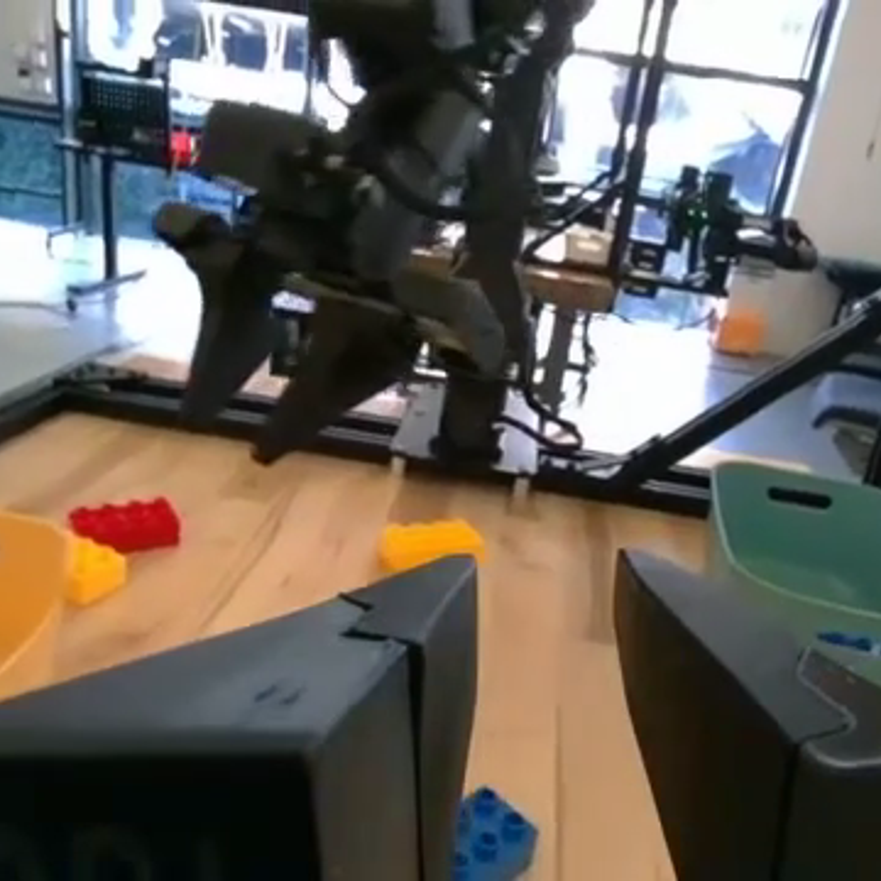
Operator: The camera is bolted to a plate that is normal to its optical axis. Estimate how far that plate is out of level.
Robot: 68 deg
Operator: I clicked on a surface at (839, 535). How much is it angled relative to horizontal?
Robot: 73 deg
